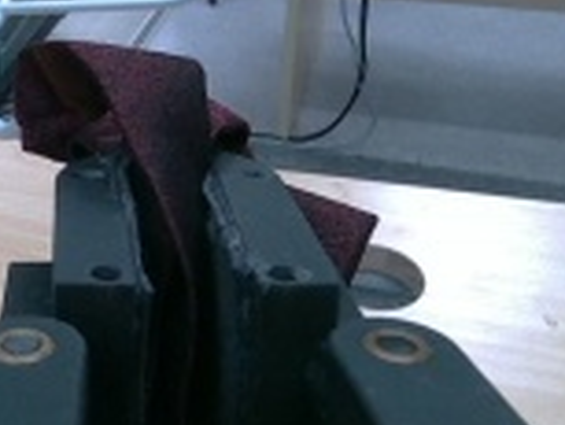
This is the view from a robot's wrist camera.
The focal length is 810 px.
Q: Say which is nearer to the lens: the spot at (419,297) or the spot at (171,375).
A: the spot at (171,375)
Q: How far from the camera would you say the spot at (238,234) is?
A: 88 millimetres
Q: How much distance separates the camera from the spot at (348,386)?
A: 71 millimetres
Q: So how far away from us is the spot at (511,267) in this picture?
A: 445 millimetres
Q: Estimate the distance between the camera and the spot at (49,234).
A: 437 millimetres
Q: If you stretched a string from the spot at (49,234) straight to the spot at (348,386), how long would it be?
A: 390 millimetres
